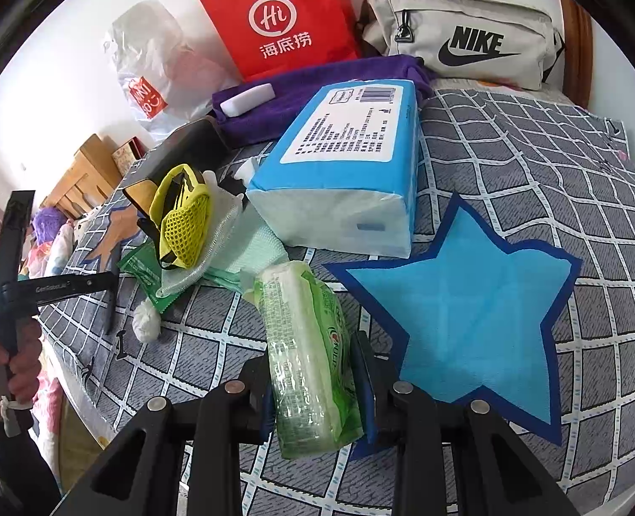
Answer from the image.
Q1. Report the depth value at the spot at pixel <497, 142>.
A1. roughly 18.2 centimeters

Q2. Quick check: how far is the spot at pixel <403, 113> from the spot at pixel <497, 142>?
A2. roughly 11.8 centimeters

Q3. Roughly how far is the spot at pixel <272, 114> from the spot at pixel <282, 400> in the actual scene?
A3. roughly 27.8 centimeters

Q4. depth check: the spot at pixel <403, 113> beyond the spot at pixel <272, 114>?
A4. no

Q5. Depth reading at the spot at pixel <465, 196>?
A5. roughly 16.2 centimeters

